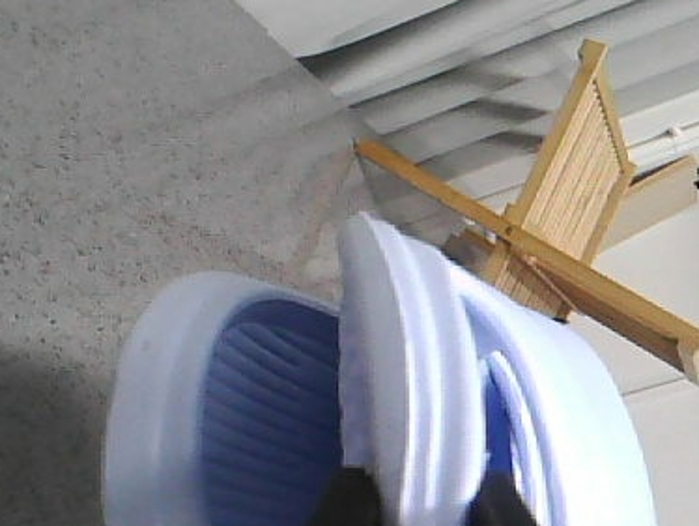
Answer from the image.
- Could you check if the wooden slatted rack @ (589,182) is closer to the camera than 200 centimeters? Reply YES or NO.
- YES
- Report the depth value at pixel (595,103).
- Roughly 92.5 centimeters.
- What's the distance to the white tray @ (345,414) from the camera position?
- I can't find the white tray in this picture.
- What's the distance between pixel (529,266) and pixel (395,201)?
- Best guess: 17.9 centimeters.
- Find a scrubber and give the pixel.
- I don't see a scrubber.
